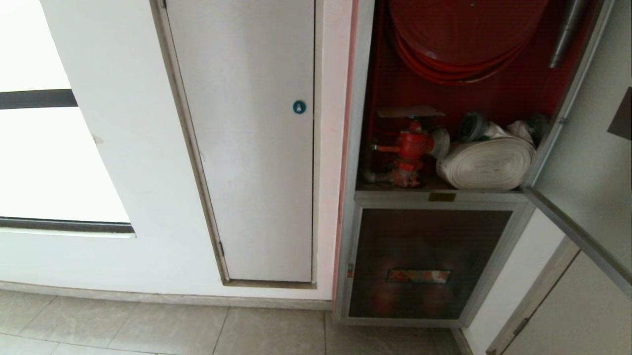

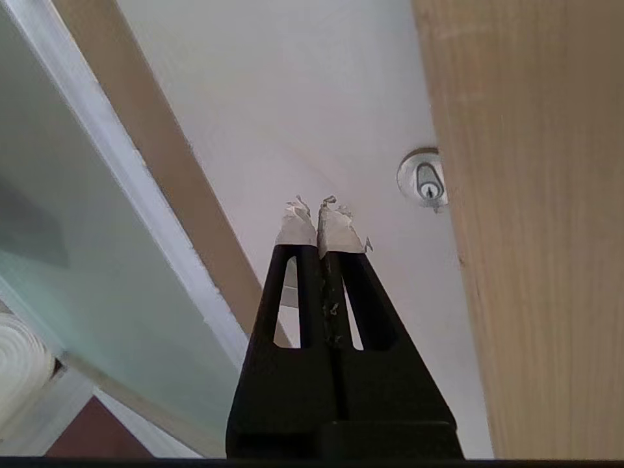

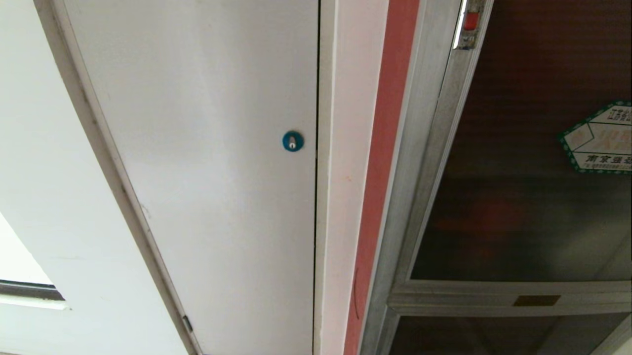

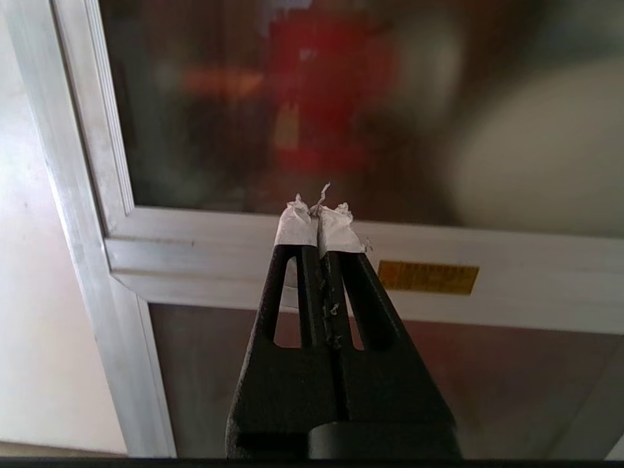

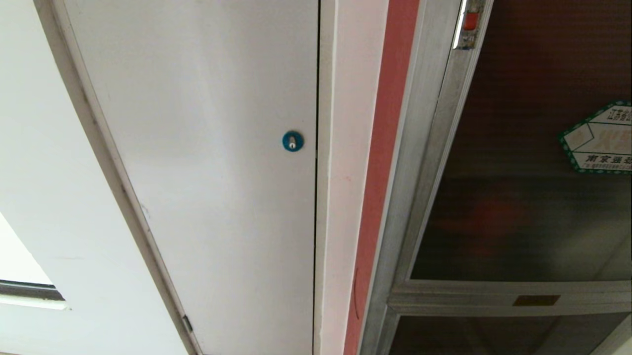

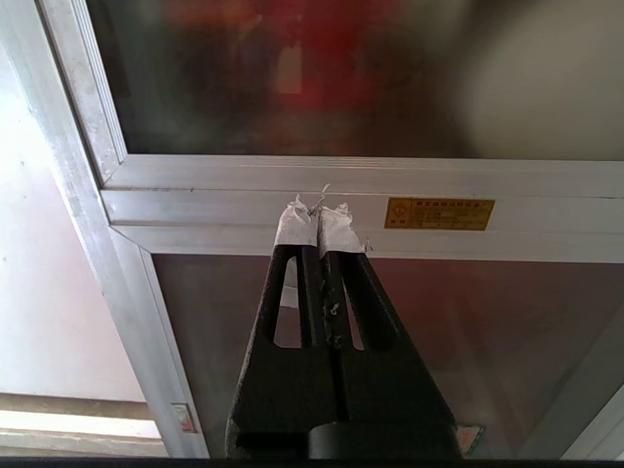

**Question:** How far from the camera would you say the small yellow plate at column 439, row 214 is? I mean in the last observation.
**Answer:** Maybe 0.382 metres.

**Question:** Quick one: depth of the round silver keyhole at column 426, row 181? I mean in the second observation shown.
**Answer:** Roughly 0.357 metres.

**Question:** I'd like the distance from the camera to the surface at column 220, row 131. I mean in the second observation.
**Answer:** About 0.392 metres from the camera.

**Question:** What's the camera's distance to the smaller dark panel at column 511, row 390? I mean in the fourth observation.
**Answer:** It's about 0.492 metres away.

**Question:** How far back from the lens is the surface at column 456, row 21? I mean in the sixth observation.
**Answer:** Maybe 0.305 metres.

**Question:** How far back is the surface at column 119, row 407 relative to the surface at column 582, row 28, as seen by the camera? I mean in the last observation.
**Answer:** 0.705 metres behind.

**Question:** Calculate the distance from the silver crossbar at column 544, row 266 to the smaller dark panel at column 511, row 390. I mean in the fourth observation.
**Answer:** Straight line: 0.176 metres.

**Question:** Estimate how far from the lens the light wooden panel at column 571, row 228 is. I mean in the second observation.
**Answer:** It's about 0.180 metres away.

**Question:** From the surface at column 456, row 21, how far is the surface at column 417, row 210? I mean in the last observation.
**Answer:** It comes to 0.151 metres.

